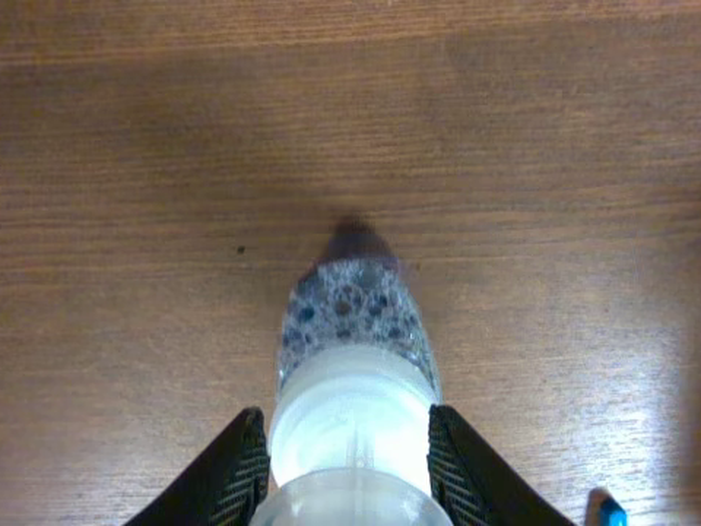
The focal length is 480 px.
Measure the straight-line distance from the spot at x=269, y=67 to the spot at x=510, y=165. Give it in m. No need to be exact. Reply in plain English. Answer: They're about 0.12 m apart.
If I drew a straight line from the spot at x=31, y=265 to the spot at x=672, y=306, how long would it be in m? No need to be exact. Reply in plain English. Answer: That's roughly 0.32 m.
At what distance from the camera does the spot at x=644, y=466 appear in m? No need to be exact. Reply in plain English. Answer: It's roughly 0.24 m from the lens.
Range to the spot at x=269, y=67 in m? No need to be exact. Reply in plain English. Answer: I'd say 0.22 m.
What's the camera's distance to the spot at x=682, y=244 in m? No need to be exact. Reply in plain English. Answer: Looks like 0.22 m.
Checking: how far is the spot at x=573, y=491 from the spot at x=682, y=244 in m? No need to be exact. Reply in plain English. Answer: approx 0.14 m
